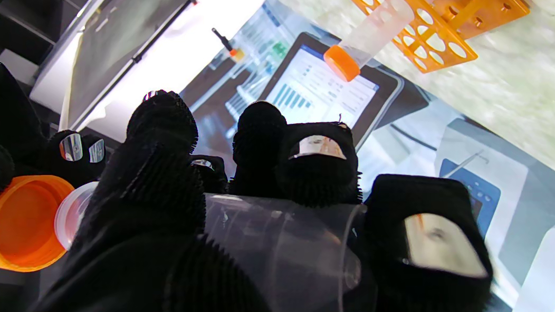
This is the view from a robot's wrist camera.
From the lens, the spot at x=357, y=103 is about 770 millimeters away.
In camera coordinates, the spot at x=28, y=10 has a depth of 3040 millimeters.
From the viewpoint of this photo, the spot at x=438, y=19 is 227 millimeters away.
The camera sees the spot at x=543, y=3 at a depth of 219 millimeters.
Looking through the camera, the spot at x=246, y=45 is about 1046 millimeters away.
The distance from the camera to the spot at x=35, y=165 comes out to 149 millimeters.
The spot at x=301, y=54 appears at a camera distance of 936 millimeters.
